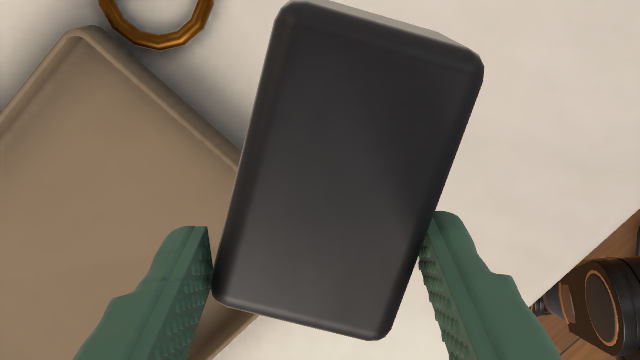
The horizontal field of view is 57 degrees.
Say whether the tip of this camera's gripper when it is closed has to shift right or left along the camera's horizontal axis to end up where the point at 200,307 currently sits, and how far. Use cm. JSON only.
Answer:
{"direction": "left", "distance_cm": 2.9}

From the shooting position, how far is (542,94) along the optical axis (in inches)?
11.75

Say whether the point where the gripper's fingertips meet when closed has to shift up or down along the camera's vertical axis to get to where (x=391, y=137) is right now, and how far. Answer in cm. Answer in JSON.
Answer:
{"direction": "up", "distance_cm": 2.8}

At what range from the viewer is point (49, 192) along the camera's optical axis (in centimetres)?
31.3

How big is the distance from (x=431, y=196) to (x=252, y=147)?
4.4cm

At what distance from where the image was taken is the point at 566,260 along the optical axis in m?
0.330

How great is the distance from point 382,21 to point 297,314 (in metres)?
0.075

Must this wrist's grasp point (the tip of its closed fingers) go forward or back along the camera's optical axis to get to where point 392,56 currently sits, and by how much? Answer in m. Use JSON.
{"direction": "back", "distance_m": 0.037}

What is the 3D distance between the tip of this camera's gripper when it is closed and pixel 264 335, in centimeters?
19.5

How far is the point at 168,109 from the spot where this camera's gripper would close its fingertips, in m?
0.138

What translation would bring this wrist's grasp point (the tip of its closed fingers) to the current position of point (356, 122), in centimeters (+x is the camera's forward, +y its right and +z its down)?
(-3.2, 1.0, -3.2)

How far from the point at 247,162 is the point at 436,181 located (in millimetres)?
45

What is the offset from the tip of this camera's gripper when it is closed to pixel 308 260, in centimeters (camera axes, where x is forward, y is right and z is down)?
(-2.1, -0.1, 0.1)

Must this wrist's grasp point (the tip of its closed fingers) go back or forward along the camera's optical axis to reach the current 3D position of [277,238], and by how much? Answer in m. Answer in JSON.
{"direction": "back", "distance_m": 0.023}

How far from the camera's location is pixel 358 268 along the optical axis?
147 mm

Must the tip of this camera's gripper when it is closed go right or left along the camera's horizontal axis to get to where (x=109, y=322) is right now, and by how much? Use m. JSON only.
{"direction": "left", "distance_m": 0.041}

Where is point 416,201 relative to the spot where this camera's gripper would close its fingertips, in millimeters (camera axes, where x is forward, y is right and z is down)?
(-26, 25, -13)

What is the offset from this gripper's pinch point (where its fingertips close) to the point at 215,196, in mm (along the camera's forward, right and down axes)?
(146, -54, -10)

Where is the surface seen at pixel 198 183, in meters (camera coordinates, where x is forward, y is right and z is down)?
(0.311, -0.064, 0.002)

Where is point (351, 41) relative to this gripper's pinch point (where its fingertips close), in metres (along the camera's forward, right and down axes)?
(-0.038, 0.008, -0.049)
